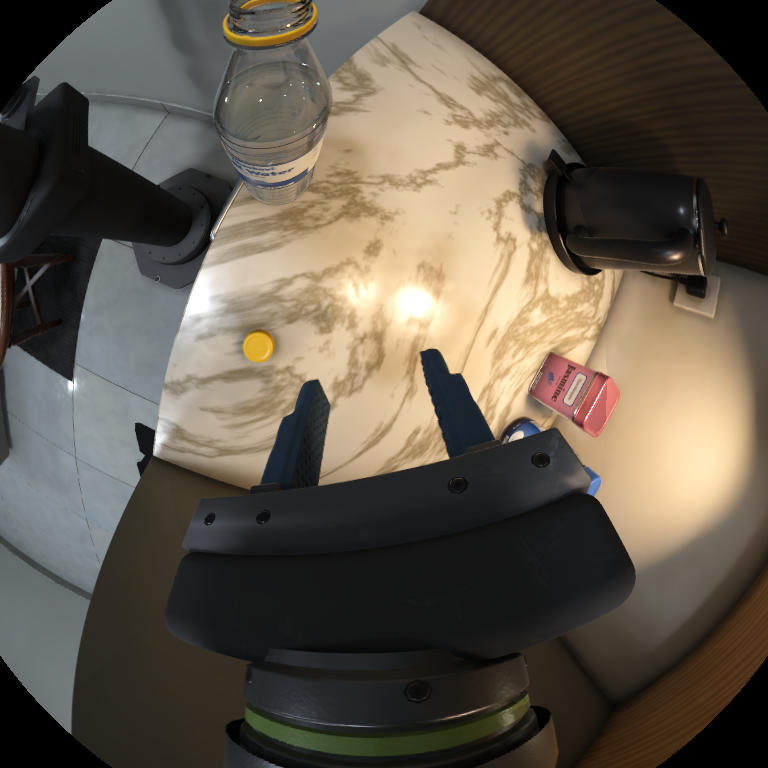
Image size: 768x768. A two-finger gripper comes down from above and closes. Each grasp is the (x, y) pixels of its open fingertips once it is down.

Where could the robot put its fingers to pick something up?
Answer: [[236, 333], [282, 354]]

